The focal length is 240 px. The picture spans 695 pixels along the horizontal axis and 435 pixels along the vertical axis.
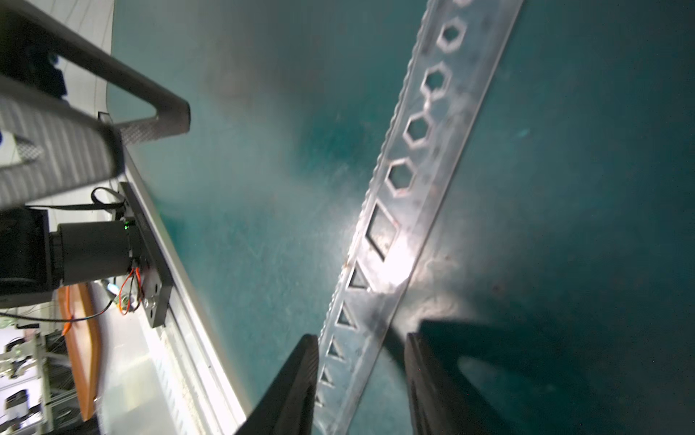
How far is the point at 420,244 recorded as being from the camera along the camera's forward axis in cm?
10.0

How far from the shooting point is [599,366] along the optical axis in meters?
0.07

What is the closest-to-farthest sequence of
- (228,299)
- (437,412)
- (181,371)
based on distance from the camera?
(437,412) < (228,299) < (181,371)

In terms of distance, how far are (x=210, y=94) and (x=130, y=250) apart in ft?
0.65

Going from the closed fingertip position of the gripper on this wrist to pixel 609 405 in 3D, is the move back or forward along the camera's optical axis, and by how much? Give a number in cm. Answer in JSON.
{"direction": "back", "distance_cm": 2.6}

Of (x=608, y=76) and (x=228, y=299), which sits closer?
(x=608, y=76)

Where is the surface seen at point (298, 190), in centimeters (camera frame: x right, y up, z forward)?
(-3.0, 1.3, 14.2)

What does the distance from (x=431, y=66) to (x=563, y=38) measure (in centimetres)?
4.0

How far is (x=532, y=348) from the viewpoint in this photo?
0.08 meters

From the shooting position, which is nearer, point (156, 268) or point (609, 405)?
point (609, 405)

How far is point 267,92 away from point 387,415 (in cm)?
17.9

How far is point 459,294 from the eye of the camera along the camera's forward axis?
9.1 centimetres

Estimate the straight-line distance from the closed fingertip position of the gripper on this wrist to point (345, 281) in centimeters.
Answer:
3.4

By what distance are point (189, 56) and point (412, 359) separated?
0.962 feet

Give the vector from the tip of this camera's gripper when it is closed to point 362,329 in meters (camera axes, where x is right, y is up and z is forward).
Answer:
(0.001, 0.000, 0.021)

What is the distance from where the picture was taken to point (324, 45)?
5.12 inches

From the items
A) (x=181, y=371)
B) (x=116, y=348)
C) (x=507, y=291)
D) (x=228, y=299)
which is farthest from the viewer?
(x=116, y=348)

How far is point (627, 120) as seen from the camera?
66 millimetres

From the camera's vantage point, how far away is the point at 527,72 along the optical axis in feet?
0.26

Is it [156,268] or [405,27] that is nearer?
[405,27]

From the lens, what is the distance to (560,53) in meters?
0.07

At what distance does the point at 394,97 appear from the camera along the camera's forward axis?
0.11 meters

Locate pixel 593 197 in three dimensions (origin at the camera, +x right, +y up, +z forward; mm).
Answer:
(70, 5, 70)

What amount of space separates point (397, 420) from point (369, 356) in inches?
1.01

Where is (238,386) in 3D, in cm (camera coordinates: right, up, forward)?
(-8.3, -11.9, 18.0)

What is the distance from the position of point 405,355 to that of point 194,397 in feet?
0.76

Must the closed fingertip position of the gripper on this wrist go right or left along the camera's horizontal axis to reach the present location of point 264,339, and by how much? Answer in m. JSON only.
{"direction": "left", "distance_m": 0.061}
